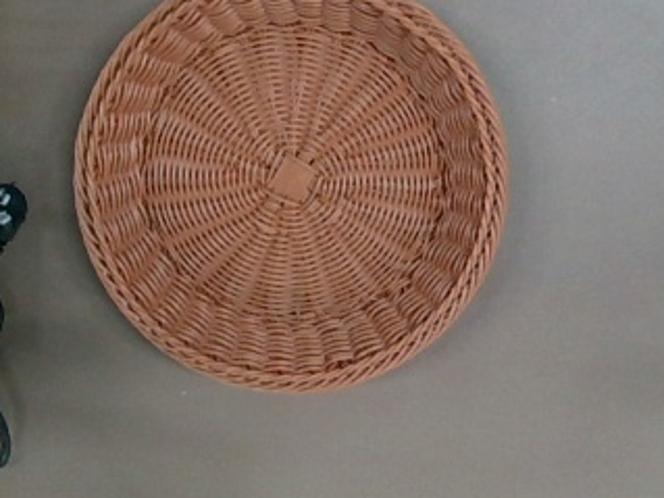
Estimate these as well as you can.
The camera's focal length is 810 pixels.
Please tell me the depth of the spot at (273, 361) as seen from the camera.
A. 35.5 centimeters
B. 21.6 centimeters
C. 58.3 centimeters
C.
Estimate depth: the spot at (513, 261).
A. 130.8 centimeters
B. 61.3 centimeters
B.
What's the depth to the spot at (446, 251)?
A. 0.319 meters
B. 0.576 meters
B.
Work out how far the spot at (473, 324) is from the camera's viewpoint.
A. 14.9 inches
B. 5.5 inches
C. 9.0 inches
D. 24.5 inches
D.
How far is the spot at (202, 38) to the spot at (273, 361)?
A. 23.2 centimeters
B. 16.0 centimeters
A.
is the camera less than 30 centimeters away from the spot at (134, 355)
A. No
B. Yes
A.
